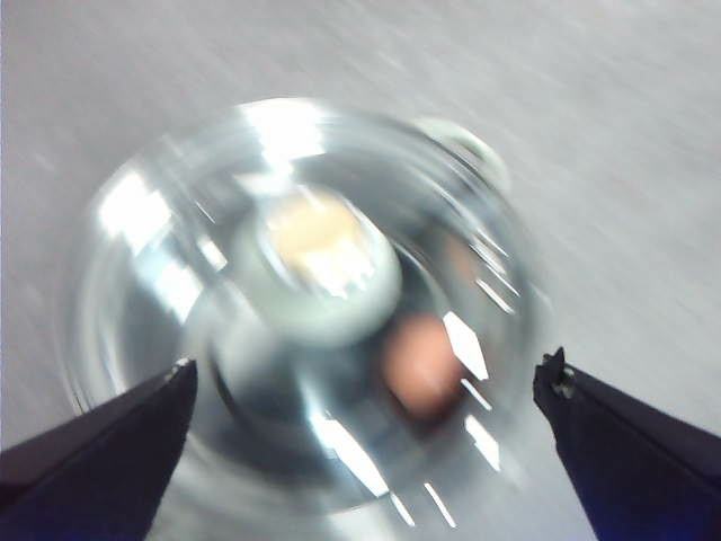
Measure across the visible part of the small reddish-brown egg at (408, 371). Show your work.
Actual size: about 4.7 cm
Edge pixels: (385, 382), (452, 353)
Apparent size = sqrt((452 - 385)^2 + (382 - 353)^2) = 73 px
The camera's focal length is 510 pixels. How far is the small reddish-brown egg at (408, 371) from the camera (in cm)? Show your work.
Distance from the camera = focal length * actual size / apparent size = 510 * 4.7 / 73 = 32.8 cm
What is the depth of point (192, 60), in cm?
49.9
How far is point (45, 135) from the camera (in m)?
0.453
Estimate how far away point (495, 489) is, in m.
0.364
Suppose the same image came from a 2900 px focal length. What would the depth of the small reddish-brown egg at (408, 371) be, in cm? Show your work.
Distance from the camera = focal length * actual size / apparent size = 2900 * 4.7 / 73 = 186.7 cm
